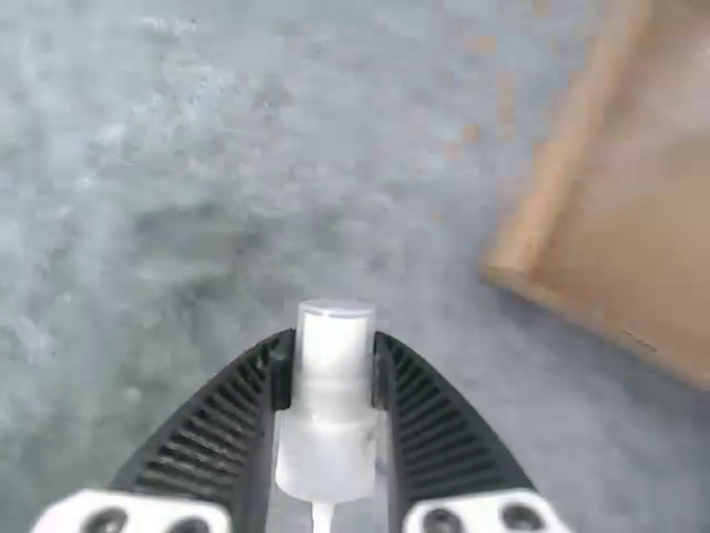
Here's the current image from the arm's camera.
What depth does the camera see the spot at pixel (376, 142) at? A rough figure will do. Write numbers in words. Twenty-five centimetres
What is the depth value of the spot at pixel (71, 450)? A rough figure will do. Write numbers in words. Twenty-four centimetres
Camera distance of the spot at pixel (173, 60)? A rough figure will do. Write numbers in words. Twenty-six centimetres
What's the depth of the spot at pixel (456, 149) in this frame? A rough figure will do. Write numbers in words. Twenty-five centimetres
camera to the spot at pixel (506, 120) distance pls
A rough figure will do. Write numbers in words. Twenty-six centimetres
